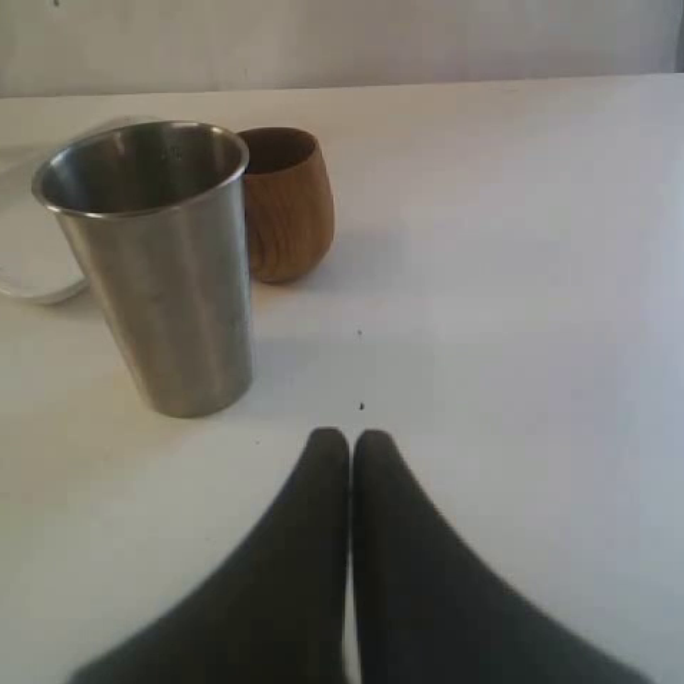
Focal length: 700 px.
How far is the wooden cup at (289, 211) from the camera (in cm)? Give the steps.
Actual size: about 9.0 cm
Edge pixels: (283, 127), (294, 280)
Apparent size = sqrt((294 - 283)^2 + (280 - 127)^2) = 153 px
Distance = focal length * actual size / apparent size = 700 * 9.0 / 153 = 41.2 cm
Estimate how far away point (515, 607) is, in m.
0.068
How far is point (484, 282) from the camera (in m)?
0.422
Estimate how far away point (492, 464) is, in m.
0.308
